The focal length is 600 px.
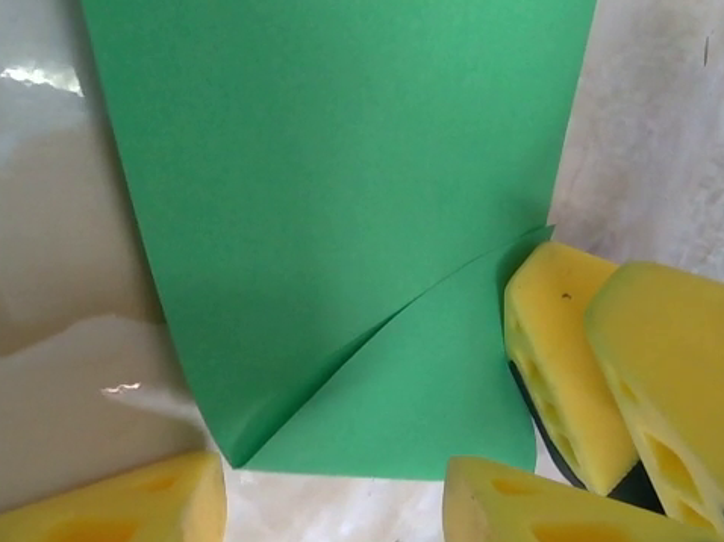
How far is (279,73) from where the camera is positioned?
0.075 metres

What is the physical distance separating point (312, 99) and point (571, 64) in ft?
0.234

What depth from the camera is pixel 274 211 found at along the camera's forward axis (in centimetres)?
8.2

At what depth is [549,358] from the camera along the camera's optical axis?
124 millimetres

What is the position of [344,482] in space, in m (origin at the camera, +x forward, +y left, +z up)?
(0.126, 0.004, -0.045)

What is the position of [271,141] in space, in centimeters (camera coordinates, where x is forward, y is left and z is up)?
(7.8, 1.2, 1.7)

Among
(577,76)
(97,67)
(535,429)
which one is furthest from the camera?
(535,429)

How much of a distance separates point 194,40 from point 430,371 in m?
0.085

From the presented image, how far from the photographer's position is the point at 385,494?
0.141 meters

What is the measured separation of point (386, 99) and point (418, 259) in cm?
3.2

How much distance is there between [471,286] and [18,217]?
0.089 meters

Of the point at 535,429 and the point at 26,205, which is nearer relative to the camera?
the point at 26,205

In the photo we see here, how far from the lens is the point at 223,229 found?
0.253ft

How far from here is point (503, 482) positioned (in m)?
0.082

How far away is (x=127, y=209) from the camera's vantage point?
0.069m

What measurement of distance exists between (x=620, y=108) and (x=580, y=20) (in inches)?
1.61

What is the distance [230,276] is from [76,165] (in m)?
0.026

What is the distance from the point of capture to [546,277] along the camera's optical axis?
0.128 meters

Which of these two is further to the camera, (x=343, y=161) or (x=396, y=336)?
(x=396, y=336)

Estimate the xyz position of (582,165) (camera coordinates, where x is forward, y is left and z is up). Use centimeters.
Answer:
(15.2, -5.5, 2.6)

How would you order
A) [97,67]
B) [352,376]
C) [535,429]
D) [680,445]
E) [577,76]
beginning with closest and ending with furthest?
[97,67] → [680,445] → [352,376] → [577,76] → [535,429]

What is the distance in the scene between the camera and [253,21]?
0.227 feet

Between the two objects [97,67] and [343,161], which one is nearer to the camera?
[97,67]
